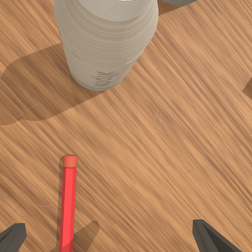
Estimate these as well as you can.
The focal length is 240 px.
Query: is it lined up with the pencil within 0.03 metres or not
Result: no
Query: how far do I still have to push forward to be even with the pencil
Tell me briefly.
Result: 0.052 metres or so.
